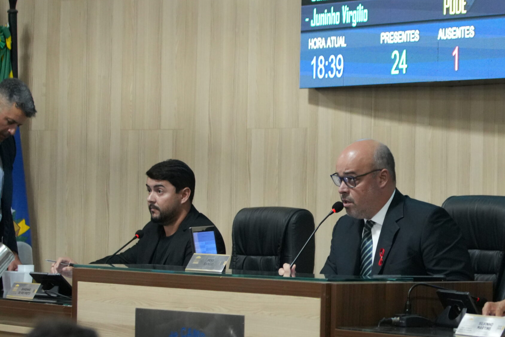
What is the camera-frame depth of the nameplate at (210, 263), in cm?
760.6
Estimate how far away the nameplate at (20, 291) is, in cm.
851.8
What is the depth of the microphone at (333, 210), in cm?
735.9
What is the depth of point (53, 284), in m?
8.681
